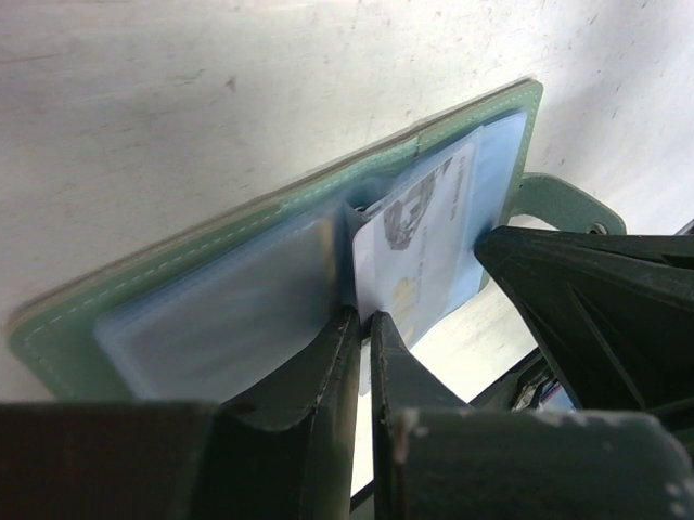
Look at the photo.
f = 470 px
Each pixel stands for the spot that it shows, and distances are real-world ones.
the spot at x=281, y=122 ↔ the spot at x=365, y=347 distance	79 millimeters.
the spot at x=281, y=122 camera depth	102 millimeters.
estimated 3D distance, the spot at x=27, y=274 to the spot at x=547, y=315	156 millimeters.
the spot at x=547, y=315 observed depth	170 millimeters.
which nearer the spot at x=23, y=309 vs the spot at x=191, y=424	The spot at x=191, y=424.
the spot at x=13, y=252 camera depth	84 millimeters.
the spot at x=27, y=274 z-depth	87 millimeters.
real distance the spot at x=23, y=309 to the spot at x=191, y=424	76 millimeters.
